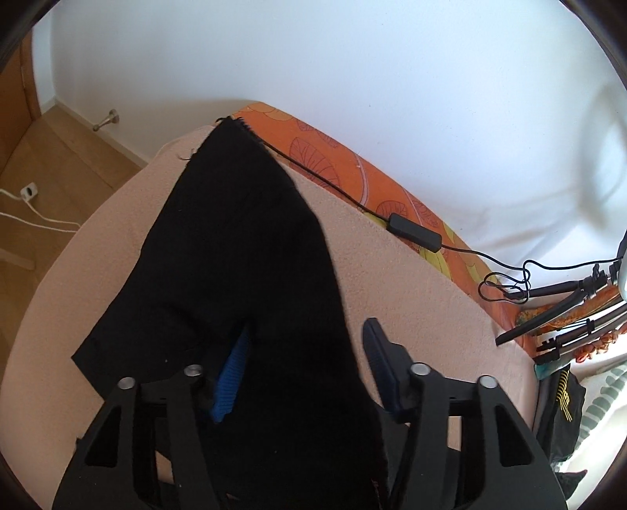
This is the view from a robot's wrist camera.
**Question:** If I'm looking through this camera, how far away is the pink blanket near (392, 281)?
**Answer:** The depth is 21.4 centimetres.

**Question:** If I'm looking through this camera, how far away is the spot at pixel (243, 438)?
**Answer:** The depth is 11.0 centimetres.

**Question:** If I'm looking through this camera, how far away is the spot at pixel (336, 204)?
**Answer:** The depth is 22.8 centimetres.

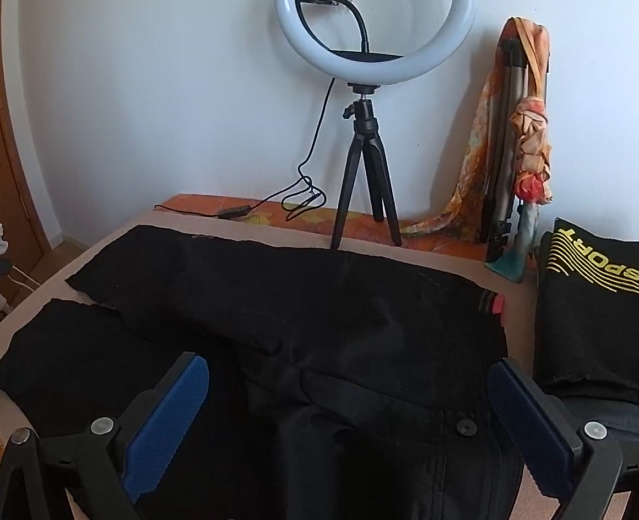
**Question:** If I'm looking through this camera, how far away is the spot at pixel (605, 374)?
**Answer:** The depth is 17.6 centimetres.

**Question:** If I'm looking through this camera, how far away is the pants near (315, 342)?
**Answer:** The depth is 29.9 centimetres.

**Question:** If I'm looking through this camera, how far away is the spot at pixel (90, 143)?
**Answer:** The depth is 86.3 centimetres.

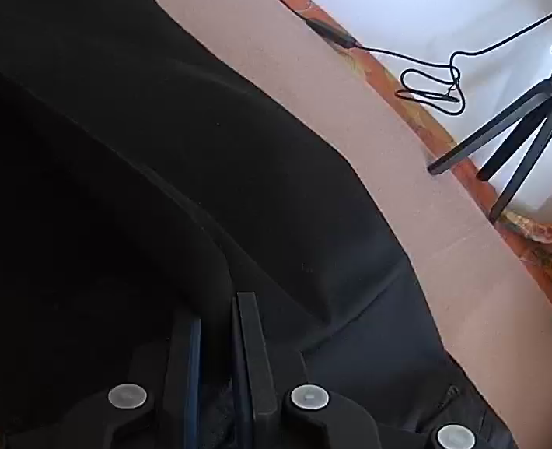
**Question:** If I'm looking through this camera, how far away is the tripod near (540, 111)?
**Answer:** The depth is 42.7 centimetres.

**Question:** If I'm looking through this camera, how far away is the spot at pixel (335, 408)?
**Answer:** The depth is 7.5 centimetres.

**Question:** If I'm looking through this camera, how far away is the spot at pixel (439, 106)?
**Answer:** The depth is 57.4 centimetres.

